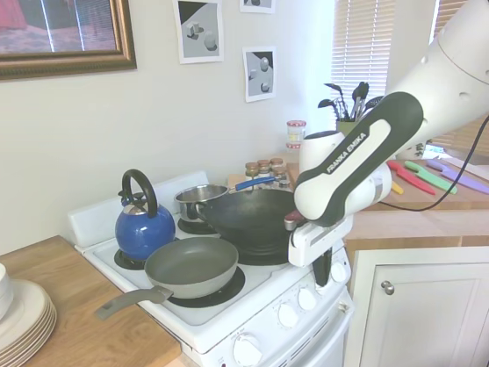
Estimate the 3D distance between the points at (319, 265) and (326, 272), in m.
0.029
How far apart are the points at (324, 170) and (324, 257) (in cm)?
29.0
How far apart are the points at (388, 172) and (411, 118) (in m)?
0.184
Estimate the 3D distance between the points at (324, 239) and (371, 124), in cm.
32.3
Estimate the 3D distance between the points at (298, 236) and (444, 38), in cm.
39.3
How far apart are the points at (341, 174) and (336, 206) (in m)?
0.055
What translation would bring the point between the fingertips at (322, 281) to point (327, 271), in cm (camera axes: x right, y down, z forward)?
0.6, -2.6, -1.7
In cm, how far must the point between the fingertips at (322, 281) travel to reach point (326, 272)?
3.3
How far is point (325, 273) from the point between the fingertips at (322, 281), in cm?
3.3
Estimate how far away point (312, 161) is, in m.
0.649
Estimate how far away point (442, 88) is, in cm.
40.0
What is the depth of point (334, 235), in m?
0.743
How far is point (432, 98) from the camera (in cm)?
40.7
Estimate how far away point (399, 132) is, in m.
0.428
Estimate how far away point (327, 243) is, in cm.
73.3
